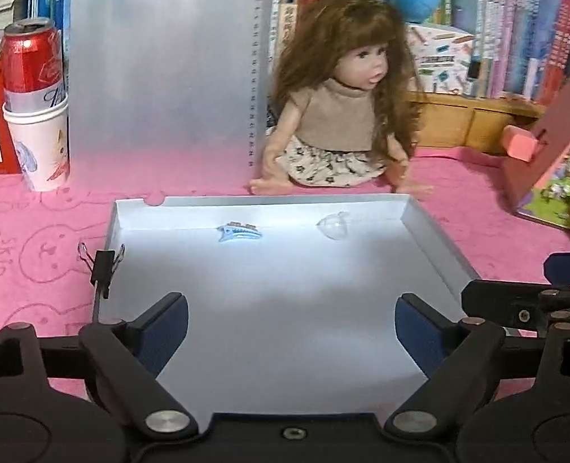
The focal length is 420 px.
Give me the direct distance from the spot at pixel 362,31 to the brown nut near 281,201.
This photo doesn't show any brown nut.
closest to cam between the small blue hair clip and the spot at pixel 457,85?
The small blue hair clip
Is the black binder clip nearer to the camera than the spot at pixel 248,27, or the other way round?
The black binder clip
Give a pixel on a paper cup, and its distance along the optical axis in mm.
40,148, 389 mm
Point to the upright translucent clipboard, then give the depth in mm.
161,51, 415 mm
